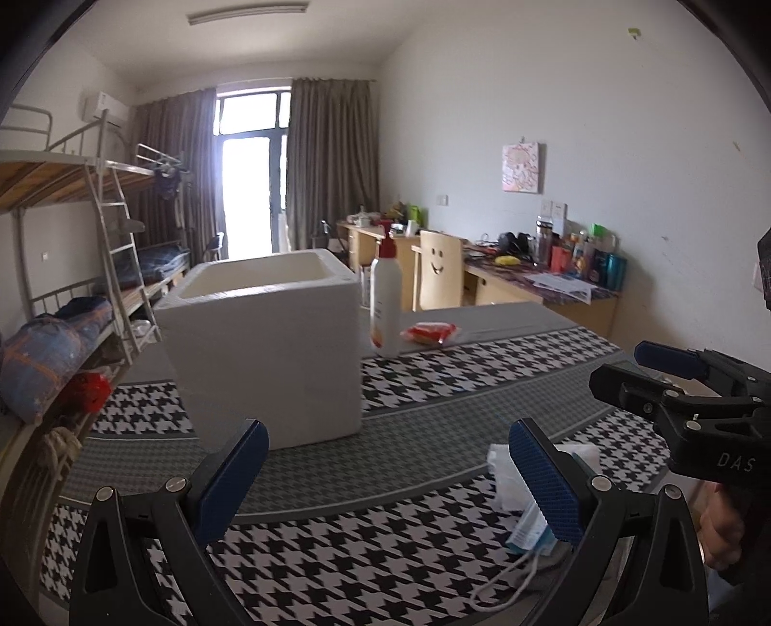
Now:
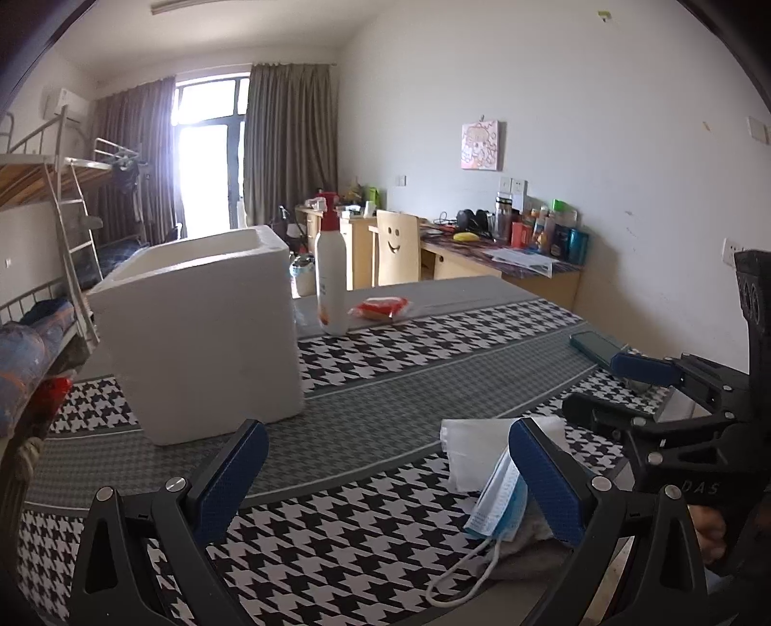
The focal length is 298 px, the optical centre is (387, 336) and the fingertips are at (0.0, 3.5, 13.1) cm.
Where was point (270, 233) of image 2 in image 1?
[335, 260]
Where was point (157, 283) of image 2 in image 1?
[225, 305]
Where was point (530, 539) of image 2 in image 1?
[566, 554]
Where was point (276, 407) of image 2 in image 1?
[334, 425]
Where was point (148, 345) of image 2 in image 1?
[216, 363]
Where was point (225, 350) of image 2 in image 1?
[293, 373]
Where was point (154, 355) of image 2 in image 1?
[221, 372]
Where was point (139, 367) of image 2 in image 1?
[204, 382]
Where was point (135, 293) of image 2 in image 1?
[203, 313]
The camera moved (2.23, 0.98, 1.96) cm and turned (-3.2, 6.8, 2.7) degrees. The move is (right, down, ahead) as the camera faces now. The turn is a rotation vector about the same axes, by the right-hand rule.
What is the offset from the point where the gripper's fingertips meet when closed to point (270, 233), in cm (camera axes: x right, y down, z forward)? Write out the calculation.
Match in image 1: (335, 260)
Lens distortion: too large to triangulate
Depth ~ 27.3 cm
Right of the camera ~ -11.9 cm
Down from the camera ~ -10.5 cm
From the fingertips = (right, down, depth) - fingertips = (-11.9, -10.5, 27.3) - (0.0, 3.5, 13.1) = (-11.9, -14.0, 14.2) cm
Would closing now pinch that exact spot? no
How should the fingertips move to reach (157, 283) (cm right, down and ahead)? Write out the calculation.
Match in image 1: (225, 305)
Lens distortion: too large to triangulate
Depth ~ 15.7 cm
Right of the camera ~ -15.8 cm
Down from the camera ~ -3.6 cm
From the fingertips = (right, down, depth) - fingertips = (-15.8, -3.6, 15.7) - (0.0, 3.5, 13.1) = (-15.8, -7.1, 2.6) cm
Would closing now pinch that exact spot? no
